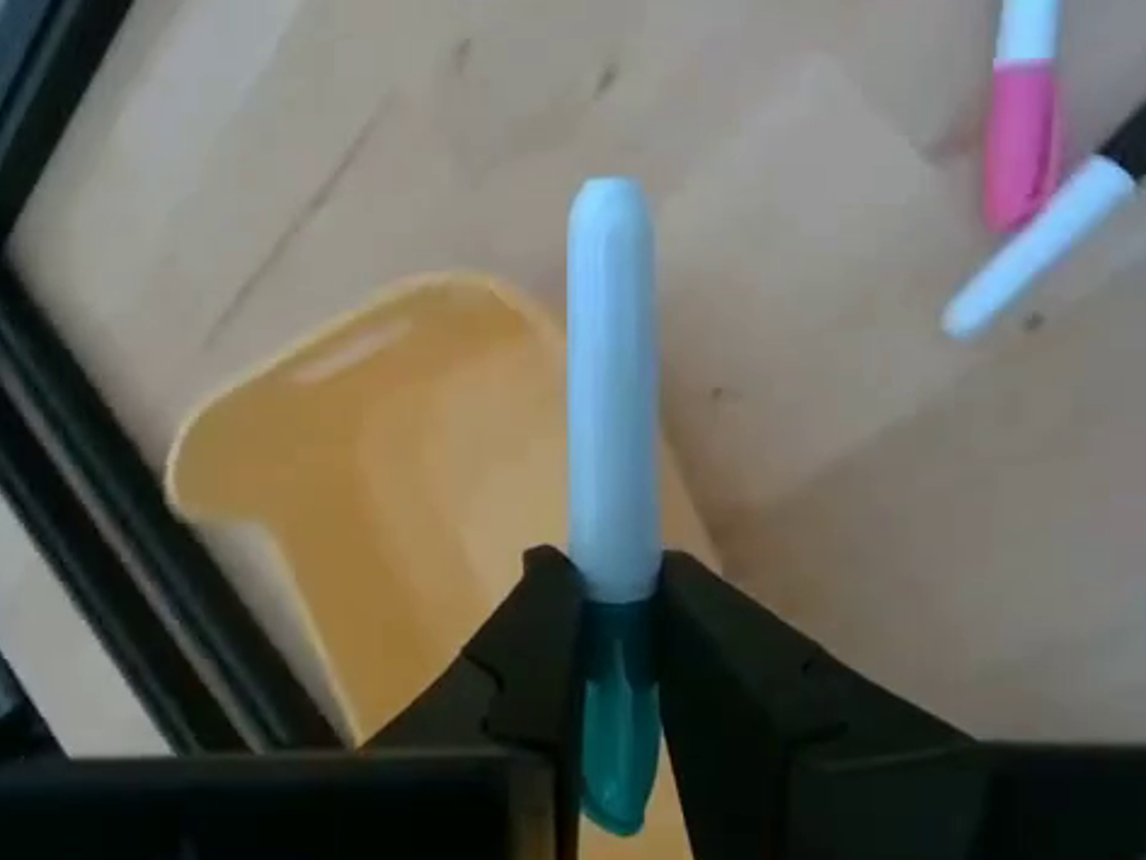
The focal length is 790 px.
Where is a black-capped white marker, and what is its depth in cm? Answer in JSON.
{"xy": [1098, 180], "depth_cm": 18.8}
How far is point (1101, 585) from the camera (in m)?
0.210
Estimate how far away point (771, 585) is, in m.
0.248
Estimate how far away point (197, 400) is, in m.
0.338
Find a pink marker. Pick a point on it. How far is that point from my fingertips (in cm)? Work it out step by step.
Where the fingertips would meet: pixel (607, 581), depth: about 11.0 cm
Pink marker: pixel (1016, 122), depth: about 19.1 cm
Forward = object depth - fingertip depth = 19.1 - 11.0 = 8.1 cm
Right of the fingertips: about 10.8 cm
Down from the fingertips: about -9.8 cm
Distance = sqrt(forward^2 + right^2 + down^2) = sqrt(8.1^2 + 10.8^2 + (-9.8)^2) = 16.7 cm
